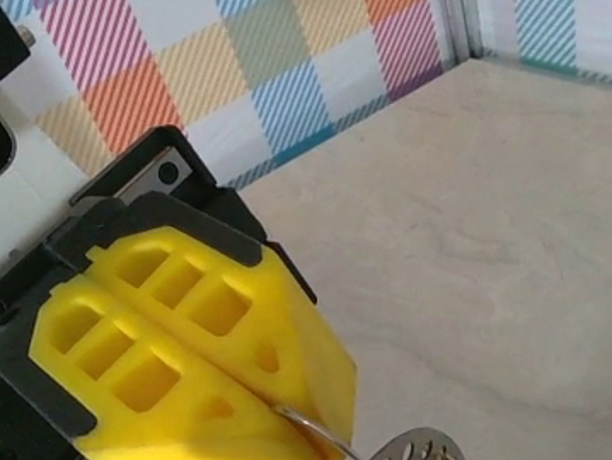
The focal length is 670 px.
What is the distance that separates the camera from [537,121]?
68.9 centimetres

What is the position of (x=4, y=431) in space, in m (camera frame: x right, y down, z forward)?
(-0.071, 0.047, 0.149)

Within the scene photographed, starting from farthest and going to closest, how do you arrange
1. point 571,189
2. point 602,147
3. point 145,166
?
point 602,147
point 571,189
point 145,166

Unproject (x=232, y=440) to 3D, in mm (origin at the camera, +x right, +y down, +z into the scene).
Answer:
(-11, 33, 101)

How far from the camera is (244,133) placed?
31.86 inches

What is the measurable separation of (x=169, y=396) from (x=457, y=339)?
0.398m

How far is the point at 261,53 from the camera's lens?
785mm

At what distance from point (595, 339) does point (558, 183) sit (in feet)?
0.629

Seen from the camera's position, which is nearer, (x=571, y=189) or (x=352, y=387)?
(x=352, y=387)

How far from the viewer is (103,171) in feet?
0.575

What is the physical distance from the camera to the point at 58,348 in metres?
0.123

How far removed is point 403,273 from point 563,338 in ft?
0.471

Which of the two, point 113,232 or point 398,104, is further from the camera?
point 398,104

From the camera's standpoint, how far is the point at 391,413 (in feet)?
1.454

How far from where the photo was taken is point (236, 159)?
2.678ft

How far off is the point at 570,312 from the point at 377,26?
49.5 cm

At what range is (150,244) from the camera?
13.6 cm

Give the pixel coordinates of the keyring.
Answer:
[413,450]
